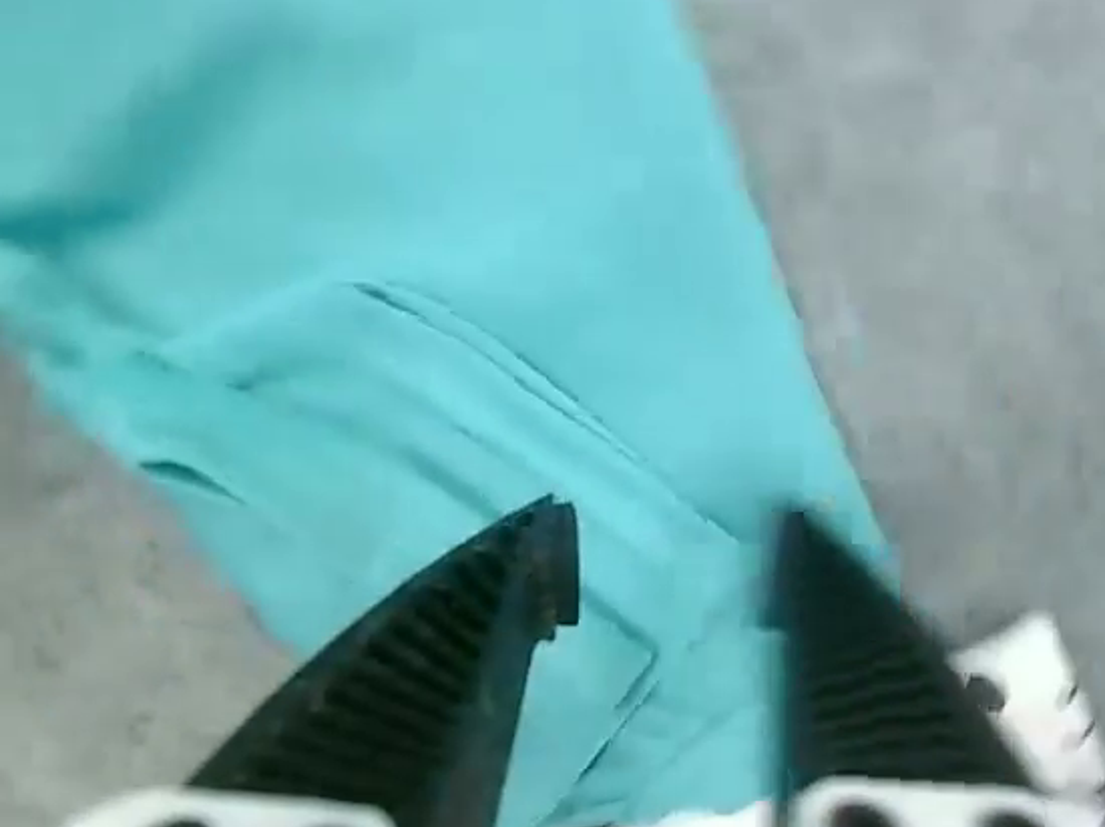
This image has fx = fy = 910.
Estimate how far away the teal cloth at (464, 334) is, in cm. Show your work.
Real size: about 13.5 cm
Edge pixels: (127, 462), (758, 224)
Apparent size = sqrt((758 - 127)^2 + (462 - 224)^2) = 674 px
Distance = focal length * real size / apparent size = 910 * 13.5 / 674 = 18.2 cm
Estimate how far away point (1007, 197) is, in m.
0.188
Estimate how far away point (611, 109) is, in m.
0.173
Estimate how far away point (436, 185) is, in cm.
17.5
